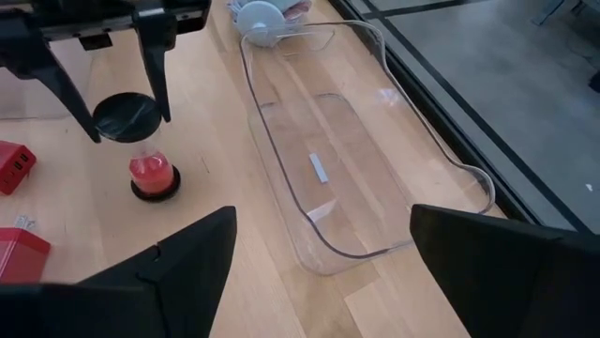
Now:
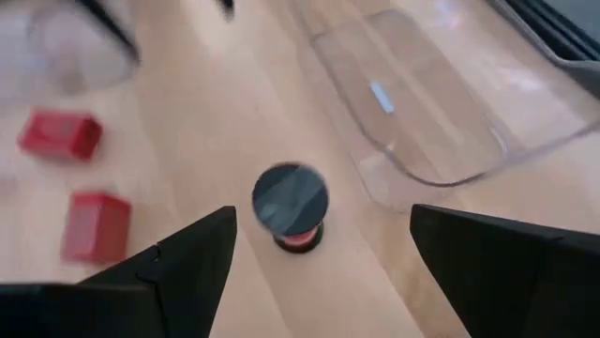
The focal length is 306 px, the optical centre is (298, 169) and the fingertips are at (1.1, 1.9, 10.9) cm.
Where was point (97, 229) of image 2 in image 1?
[5, 266]
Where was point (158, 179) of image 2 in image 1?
[88, 221]
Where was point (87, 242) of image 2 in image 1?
out of view
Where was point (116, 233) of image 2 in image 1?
[29, 274]
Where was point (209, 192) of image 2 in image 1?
[138, 239]
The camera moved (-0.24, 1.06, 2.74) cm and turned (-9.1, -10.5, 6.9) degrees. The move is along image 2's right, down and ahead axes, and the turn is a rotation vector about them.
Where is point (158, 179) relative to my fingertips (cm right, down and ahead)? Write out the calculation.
Match in image 1: (88, 221)
Lens distortion: small, but the parallax is too slight for a reliable depth
Depth by eye ≈ 30.4 cm
Right of the camera = (x - centre x) × depth / focal length = (158 - 298) × 30.4 / 306 = -13.9 cm
Down from the camera = (y - centre y) × depth / focal length = (179 - 169) × 30.4 / 306 = 1.0 cm
Offset = (right, down, depth) - fingertips = (-13.9, 1.0, 30.4) - (1.1, 1.9, 10.9) = (-15.0, -0.9, 19.5) cm
Would closing now pinch that exact spot? no
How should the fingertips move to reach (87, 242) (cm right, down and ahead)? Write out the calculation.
Match in image 1: out of view, so can't triangulate
Depth by eye ≈ 23.7 cm
Right of the camera ≈ -16.6 cm
Down from the camera ≈ 5.8 cm
Offset = (right, down, depth) - fingertips = (-16.6, 5.8, 23.7) - (1.1, 1.9, 10.9) = (-17.7, 3.9, 12.8) cm
Would closing now pinch that exact spot? no
